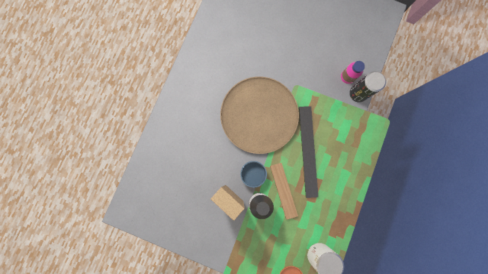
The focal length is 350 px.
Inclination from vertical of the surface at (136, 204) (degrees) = 90
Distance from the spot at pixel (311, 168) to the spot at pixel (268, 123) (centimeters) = 17.3
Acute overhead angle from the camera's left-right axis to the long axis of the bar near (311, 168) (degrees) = 87
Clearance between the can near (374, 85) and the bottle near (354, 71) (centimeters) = 0.9
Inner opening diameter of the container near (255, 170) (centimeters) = 6.6
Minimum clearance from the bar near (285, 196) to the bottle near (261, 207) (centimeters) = 2.9
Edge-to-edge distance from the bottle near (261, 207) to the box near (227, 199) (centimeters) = 1.5
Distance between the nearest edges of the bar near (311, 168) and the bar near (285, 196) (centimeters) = 3.7
